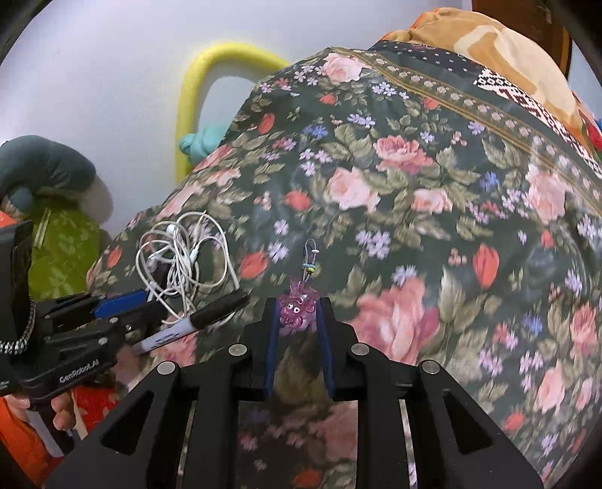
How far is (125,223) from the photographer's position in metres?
0.764

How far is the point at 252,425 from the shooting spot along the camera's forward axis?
0.111m

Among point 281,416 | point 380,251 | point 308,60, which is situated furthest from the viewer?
point 308,60

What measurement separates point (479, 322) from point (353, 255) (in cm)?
10.7

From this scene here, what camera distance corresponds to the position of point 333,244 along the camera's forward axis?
171mm

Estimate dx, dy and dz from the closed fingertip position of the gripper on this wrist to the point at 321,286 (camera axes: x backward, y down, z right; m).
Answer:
(-0.023, -0.012, 0.018)

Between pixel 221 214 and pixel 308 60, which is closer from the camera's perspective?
pixel 221 214

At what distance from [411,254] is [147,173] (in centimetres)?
88.7

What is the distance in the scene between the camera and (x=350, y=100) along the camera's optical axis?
22.3cm

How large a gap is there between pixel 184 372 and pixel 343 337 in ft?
0.193

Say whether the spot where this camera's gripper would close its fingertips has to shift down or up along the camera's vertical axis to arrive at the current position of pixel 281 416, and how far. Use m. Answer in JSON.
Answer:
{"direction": "down", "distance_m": 0.063}

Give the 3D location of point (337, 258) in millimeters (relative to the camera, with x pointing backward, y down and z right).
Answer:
(-162, 7, 31)

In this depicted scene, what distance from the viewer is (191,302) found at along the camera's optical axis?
170 mm

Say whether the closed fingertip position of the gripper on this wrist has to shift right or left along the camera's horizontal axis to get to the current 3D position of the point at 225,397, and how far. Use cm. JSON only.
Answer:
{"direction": "left", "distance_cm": 2.0}

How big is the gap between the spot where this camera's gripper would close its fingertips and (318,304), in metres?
0.022

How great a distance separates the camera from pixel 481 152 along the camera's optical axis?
157 mm

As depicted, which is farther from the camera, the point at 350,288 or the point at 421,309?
the point at 350,288

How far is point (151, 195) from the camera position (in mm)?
773

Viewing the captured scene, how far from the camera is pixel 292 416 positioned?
0.379ft

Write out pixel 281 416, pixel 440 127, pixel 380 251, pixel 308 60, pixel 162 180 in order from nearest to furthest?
pixel 281 416 → pixel 380 251 → pixel 440 127 → pixel 308 60 → pixel 162 180

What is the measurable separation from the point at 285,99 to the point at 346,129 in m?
0.089

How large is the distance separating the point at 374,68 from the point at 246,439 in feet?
1.297

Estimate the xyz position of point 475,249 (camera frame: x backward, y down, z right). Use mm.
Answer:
(-119, 1, 120)

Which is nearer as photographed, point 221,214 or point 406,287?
point 406,287

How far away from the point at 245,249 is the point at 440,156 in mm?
199

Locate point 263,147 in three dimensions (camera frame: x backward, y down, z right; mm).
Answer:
(-226, -106, -32)

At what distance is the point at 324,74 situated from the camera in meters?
0.224
